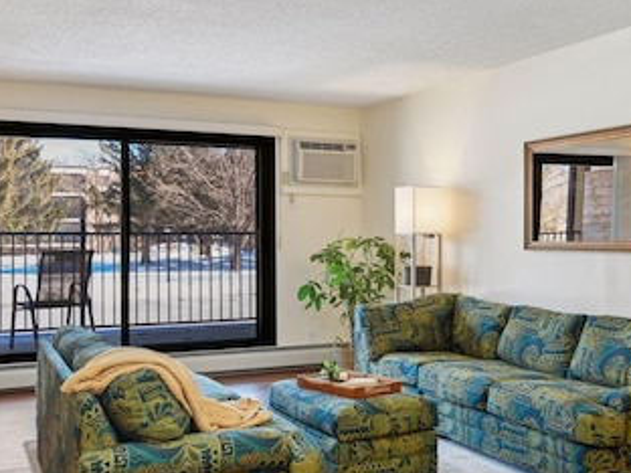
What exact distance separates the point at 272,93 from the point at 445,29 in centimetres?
247

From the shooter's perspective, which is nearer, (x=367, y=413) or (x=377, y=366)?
(x=367, y=413)

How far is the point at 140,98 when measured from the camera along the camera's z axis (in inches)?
265

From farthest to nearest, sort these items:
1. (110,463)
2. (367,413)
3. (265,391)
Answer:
(265,391) > (367,413) > (110,463)

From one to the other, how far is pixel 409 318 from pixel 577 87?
188 centimetres

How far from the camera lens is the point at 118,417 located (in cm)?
280

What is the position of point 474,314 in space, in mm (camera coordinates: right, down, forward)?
(1079, 528, 5322)

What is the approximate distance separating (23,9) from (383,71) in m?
2.63

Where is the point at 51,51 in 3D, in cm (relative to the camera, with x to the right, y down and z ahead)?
(-174, -122, 524)

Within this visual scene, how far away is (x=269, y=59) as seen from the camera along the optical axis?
5.47 meters

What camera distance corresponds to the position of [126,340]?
699cm

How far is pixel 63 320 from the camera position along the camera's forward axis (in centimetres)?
684

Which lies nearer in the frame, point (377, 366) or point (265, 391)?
point (377, 366)

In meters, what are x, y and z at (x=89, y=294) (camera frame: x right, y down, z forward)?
(-1.93, 0.49, 6.82)

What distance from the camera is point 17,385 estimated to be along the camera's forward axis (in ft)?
20.8

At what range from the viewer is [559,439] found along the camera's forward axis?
3.76 metres

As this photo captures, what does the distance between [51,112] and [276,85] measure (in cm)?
182

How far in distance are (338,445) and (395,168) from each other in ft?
12.4

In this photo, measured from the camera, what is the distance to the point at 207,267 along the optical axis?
737 centimetres

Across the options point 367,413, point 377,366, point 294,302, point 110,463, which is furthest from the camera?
point 294,302

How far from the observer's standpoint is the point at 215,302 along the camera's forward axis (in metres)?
7.53

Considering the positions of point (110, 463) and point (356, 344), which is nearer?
point (110, 463)

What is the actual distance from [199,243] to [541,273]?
10.8 ft
